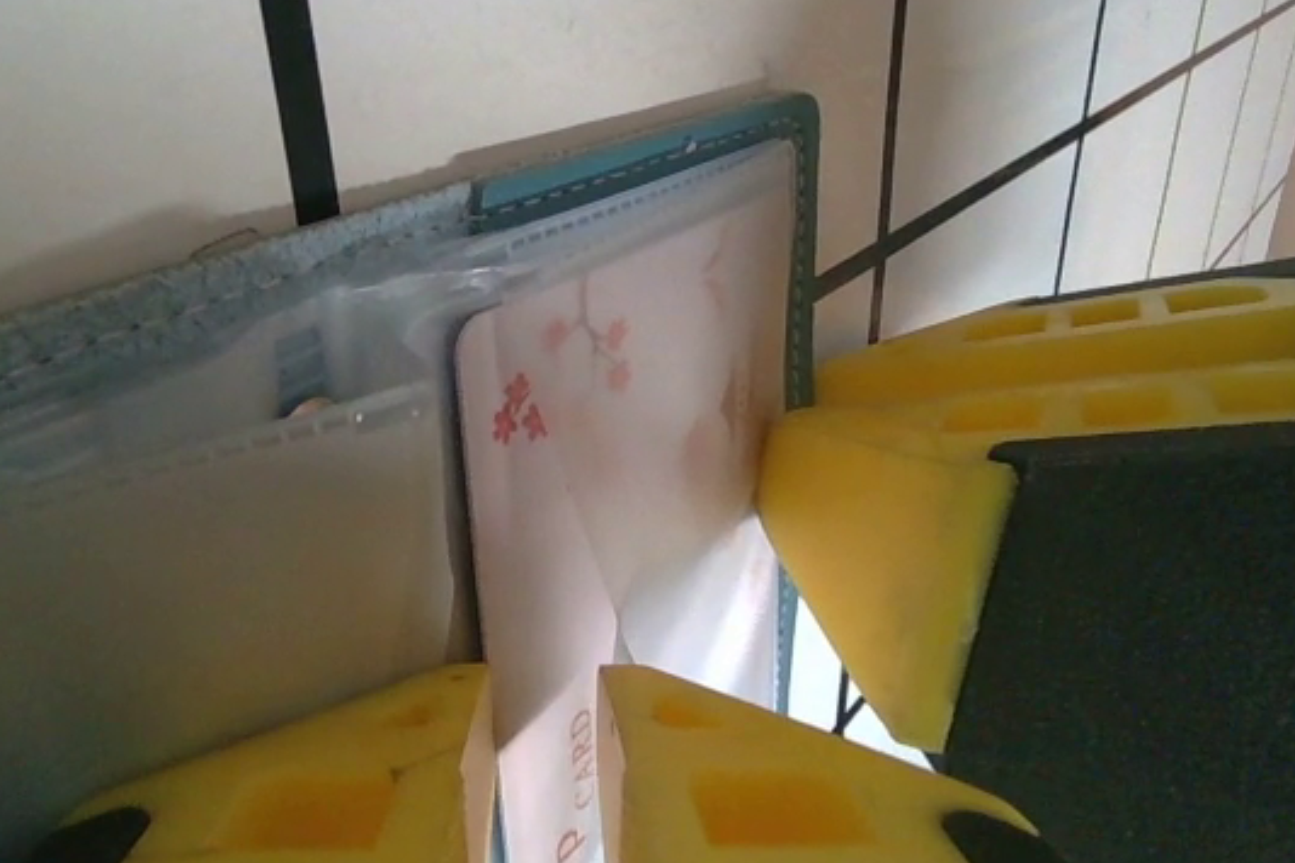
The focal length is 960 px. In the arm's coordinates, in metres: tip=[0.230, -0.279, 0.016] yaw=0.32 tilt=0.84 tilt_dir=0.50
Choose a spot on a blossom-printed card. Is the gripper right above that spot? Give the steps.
Blossom-printed card: at (624, 384)
Where the gripper would land: (510, 690)
Offset right in the image ≈ 0.020 m
Offset up in the image ≈ 0.027 m
Image right, in the arm's axes = (cos(yaw), sin(yaw)) = (cos(0.32), sin(0.32)) = (0.949, 0.315)
Image up, in the arm's axes = (-sin(yaw), cos(yaw)) = (-0.315, 0.949)
Move = offset right × image right + offset up × image up = 0.020 × (0.949, 0.315) + 0.027 × (-0.315, 0.949) = (0.010, 0.032) m
New position = tip + move = (0.230, -0.279) + (0.010, 0.032) = (0.240, -0.247) m
Distance to move = √(0.010² + 0.032²) = 0.034 m
Lined up (within 0.02 m)? 0.034 ≥ 0.02, so no
